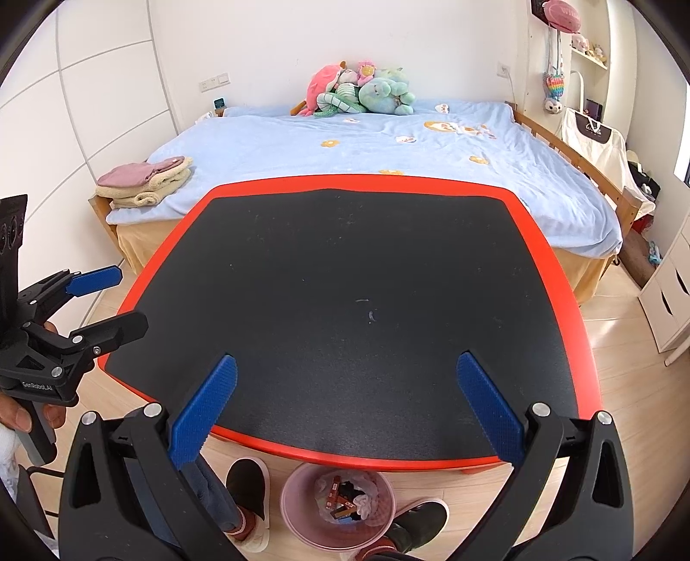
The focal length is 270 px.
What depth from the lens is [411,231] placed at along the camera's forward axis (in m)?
0.398

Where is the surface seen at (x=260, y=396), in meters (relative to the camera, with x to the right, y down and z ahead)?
(-0.086, 0.119, 0.245)

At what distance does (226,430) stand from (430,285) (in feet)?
0.952

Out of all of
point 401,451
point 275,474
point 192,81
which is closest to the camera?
point 401,451

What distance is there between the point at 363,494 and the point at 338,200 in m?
0.658

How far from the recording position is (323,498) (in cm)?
47.4

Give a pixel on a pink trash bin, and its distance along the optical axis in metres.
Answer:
(338, 503), 0.468 metres

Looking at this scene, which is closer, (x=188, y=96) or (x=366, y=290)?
(x=366, y=290)

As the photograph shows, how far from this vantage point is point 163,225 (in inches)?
28.05

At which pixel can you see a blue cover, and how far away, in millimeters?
[388, 147], 811 millimeters

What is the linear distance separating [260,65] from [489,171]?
148.9 centimetres

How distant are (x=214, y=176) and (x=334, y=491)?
100.7cm

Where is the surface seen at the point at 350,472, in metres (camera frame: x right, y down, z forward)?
(0.013, 0.455, 0.511)

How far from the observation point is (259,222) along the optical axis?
17.89 inches

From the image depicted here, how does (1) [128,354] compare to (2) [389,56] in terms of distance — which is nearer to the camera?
(1) [128,354]

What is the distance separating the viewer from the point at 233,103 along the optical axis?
1.386 metres

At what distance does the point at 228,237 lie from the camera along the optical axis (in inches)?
17.12

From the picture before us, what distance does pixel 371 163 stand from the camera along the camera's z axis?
72.3 centimetres

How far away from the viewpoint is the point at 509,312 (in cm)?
28.1
